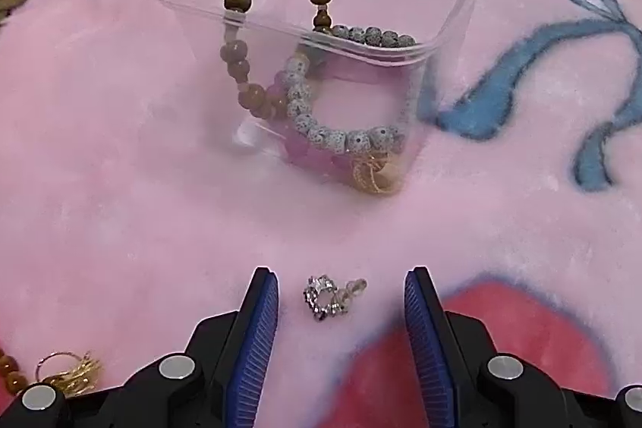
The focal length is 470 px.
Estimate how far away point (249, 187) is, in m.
0.159
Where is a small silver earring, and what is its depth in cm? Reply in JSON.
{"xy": [332, 295], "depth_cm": 13.0}
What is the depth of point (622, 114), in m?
0.182
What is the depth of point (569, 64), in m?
0.204
